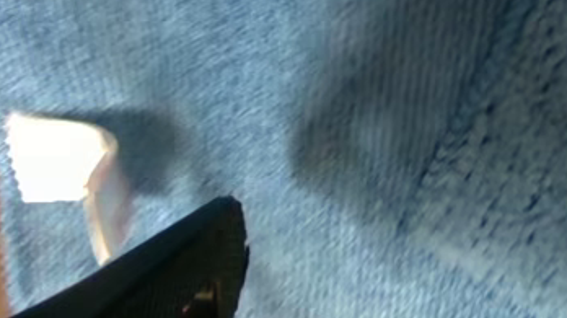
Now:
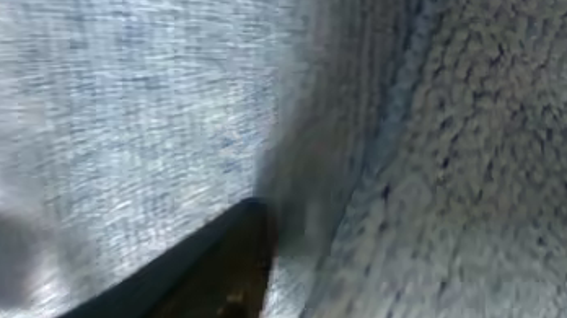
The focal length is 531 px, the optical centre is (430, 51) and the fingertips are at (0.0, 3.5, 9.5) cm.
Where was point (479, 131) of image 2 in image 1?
out of view
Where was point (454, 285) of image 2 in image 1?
[543, 202]
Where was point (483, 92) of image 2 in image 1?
out of view
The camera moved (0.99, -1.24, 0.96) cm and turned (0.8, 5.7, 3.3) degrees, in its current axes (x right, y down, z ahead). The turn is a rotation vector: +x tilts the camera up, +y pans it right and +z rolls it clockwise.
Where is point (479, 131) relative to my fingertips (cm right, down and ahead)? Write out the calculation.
In image 1: out of view, so can't triangulate
Depth by eye: about 9.4 cm
Right of the camera = (x - centre x) * depth / focal length = (479 - 430) * 9.4 / 531 = 0.9 cm
Down from the camera = (y - centre y) * depth / focal length = (131 - 51) * 9.4 / 531 = 1.4 cm
Offset = (right, down, depth) - fingertips = (0.9, 1.4, 9.4) - (0.0, 3.5, 9.5) = (0.9, -2.1, -0.1) cm
Between the fingers? no
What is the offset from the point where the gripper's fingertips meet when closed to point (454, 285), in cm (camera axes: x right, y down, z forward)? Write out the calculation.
In image 1: (543, 202)
Lens distortion: small
Without the rotation = (543, 202) rotated by (-0.8, -5.7, -3.3) degrees = (498, 202)
Shift in y = 202 - 285 = -83 px
Pixels from centre = 202 - 51 = 151 px
Depth = (focal length * move down - pixels from centre * move ahead) / shift = (531 * (-1.24) - 151 * 0.96) / (-83) = (-658.44 - 144.96) / (-83) = -803.4 / (-83) = 9.7 cm
Right of the camera = (x - centre x) * depth / focal length = (454 - 430) * 9.7 / 531 = 0.4 cm
Down from the camera = (y - centre y) * depth / focal length = (285 - 51) * 9.7 / 531 = 4.3 cm
Offset = (right, down, depth) - fingertips = (0.4, 4.3, 9.7) - (0.0, 3.5, 9.5) = (0.4, 0.8, 0.2) cm
Between the fingers? yes
